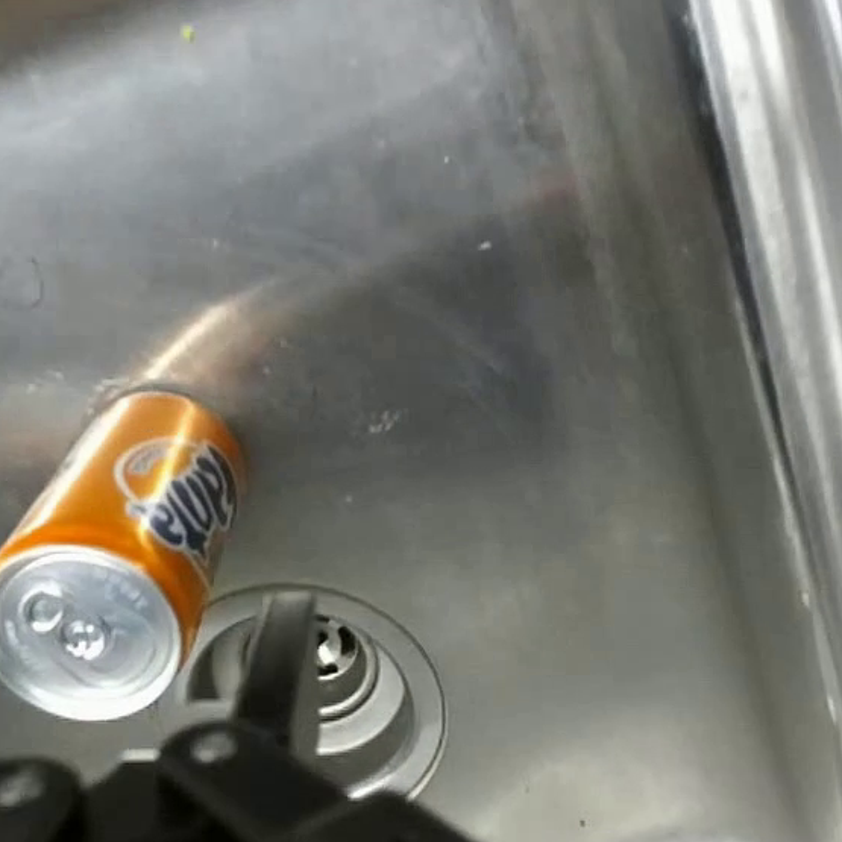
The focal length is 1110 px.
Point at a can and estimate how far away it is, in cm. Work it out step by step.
Pixel: (116, 528)
Endpoints: (35, 500), (203, 612)
Span in the image = sqrt((203 - 35)^2 + (612 - 500)^2) = 202 px
Real span ≈ 5.4 cm
Depth = focal length * real span / span in the image = 1110 * 5.4 / 202 = 29.7 cm
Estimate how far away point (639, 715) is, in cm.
41.6
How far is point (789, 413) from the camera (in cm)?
23.1
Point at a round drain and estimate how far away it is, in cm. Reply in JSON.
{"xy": [358, 700], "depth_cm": 44.8}
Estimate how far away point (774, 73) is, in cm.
20.0
